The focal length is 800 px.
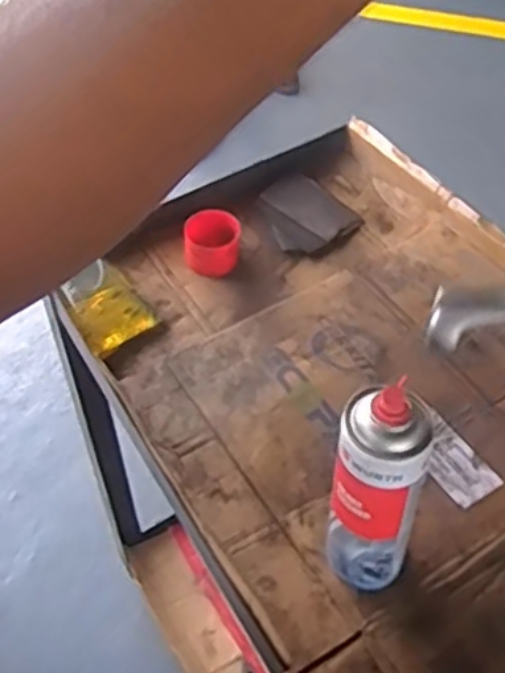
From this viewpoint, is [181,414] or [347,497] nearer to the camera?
[347,497]

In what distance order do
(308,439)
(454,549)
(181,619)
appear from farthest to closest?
(181,619)
(308,439)
(454,549)

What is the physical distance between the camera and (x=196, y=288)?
3.078 ft

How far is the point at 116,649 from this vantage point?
1496 millimetres

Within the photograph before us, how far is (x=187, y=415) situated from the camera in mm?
817

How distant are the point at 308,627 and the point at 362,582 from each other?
57 millimetres

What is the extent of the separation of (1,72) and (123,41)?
1.64 inches

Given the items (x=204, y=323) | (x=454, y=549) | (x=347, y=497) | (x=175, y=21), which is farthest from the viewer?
(x=204, y=323)

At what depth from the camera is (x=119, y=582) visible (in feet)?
5.178

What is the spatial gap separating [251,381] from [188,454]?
0.102 m

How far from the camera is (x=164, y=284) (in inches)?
36.69

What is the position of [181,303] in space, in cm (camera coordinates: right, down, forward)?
(-8.2, -3.9, 92.2)

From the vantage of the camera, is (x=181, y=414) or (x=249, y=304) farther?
(x=249, y=304)

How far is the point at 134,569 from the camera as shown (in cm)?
146.8

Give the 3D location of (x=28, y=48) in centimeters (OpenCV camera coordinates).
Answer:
(-6.4, -8.3, 22.0)

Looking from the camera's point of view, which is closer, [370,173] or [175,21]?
[175,21]

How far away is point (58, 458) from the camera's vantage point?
1.718 m

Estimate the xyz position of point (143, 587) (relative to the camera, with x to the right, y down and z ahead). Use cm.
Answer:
(-19.3, 43.6, 146.0)

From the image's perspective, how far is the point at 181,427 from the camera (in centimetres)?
81.1

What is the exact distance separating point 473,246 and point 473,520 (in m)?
0.326

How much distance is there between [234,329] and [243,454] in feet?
0.514

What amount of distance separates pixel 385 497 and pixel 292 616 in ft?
0.529

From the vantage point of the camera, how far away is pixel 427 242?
0.974m
